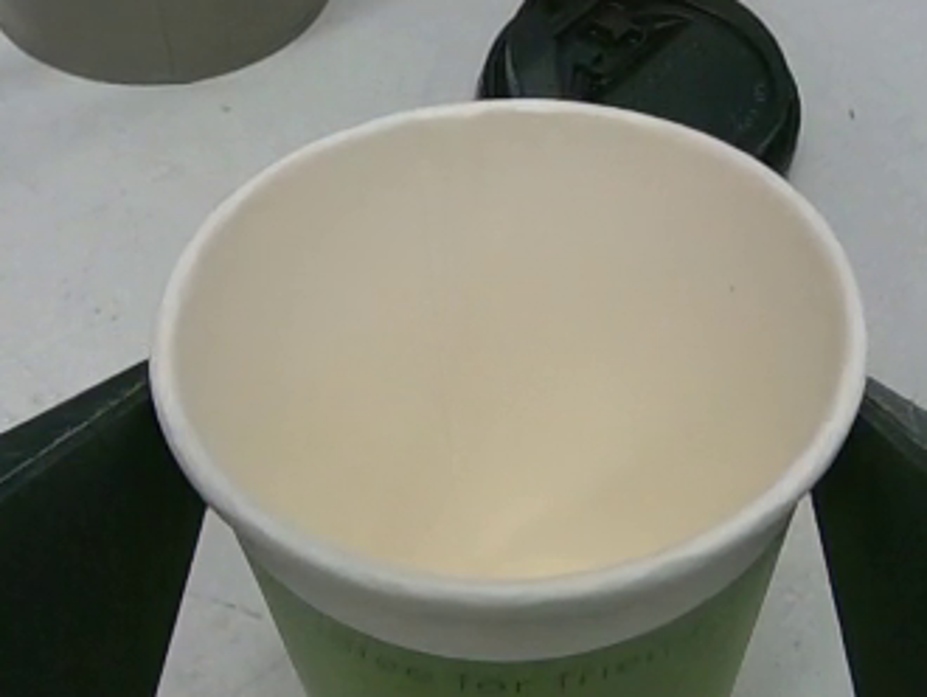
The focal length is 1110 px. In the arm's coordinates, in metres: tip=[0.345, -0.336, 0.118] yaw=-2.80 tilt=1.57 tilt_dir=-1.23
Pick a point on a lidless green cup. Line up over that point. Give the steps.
Lidless green cup: at (509, 366)
Going straight down, the gripper lands at: (485, 519)
Gap right in the picture ≈ 0.002 m
Gap up in the picture ≈ 0.017 m
Picture right, in the arm's axes = (cos(yaw), sin(yaw)) = (cos(-2.80), sin(-2.80)) = (-0.942, -0.335)
Picture up, in the arm's axes = (-sin(yaw), cos(yaw)) = (0.335, -0.942)
Move = gap right × picture right + gap up × picture up = 0.002 × (-0.942, -0.335) + 0.017 × (0.335, -0.942) = (0.004, -0.017) m
New position = tip + move = (0.345, -0.336) + (0.004, -0.017) = (0.349, -0.353) m
Length of the move = √(0.004² + (-0.017)²) = 0.017 m
Lined up before the move (within 0.02 m)? 0.017 < 0.02, so yes
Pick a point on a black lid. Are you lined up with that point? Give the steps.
Black lid: at (616, 32)
Going straight down, the gripper lands at: (485, 519)
Gap right in the picture ≈ 0.031 m
Gap up in the picture ≈ 0.160 m
Picture right, in the arm's axes = (cos(yaw), sin(yaw)) = (cos(-2.80), sin(-2.80)) = (-0.942, -0.335)
Picture up, in the arm's axes = (-sin(yaw), cos(yaw)) = (0.335, -0.942)
Move = gap right × picture right + gap up × picture up = 0.031 × (-0.942, -0.335) + 0.160 × (0.335, -0.942) = (0.024, -0.161) m
New position = tip + move = (0.345, -0.336) + (0.024, -0.161) = (0.369, -0.497) m
Length of the move = √(0.024² + (-0.161)²) = 0.163 m
Lined up (within 0.02 m)? 0.163 ≥ 0.02, so no
